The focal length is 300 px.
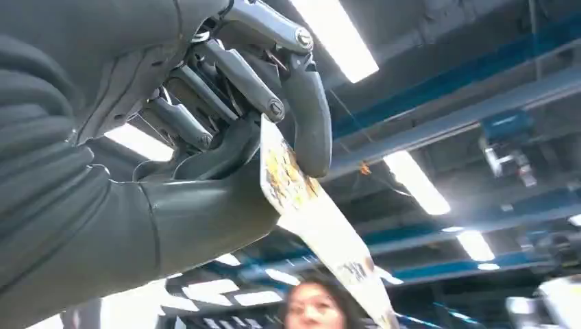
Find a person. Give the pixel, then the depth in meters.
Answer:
[315, 308], 0.731 meters

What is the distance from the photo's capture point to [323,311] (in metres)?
0.726

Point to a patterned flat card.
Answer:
(308,220)

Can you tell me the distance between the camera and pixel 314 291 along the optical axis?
2.493 feet
